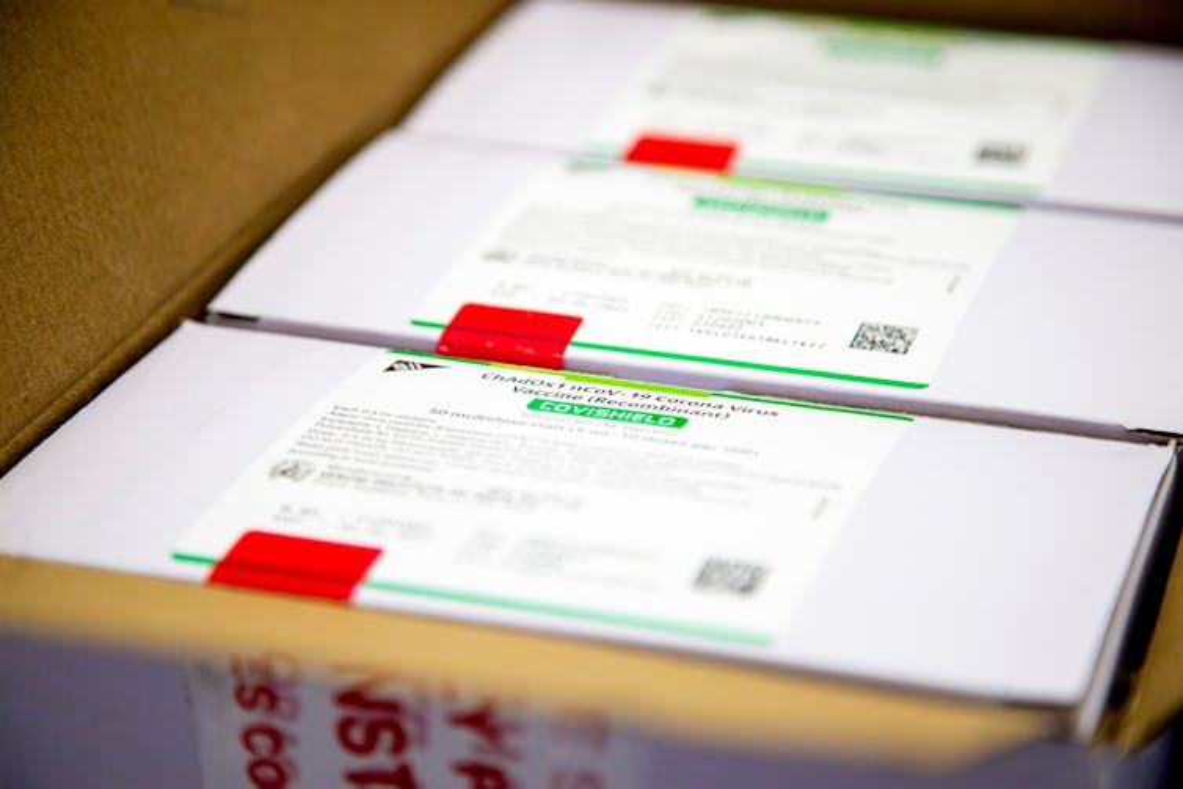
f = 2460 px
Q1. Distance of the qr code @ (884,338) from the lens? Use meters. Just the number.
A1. 0.581

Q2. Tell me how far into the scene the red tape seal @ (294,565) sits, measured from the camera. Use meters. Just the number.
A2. 0.502

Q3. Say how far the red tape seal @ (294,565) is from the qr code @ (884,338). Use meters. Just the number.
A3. 0.159

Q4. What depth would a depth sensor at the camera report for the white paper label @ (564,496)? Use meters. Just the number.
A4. 0.519

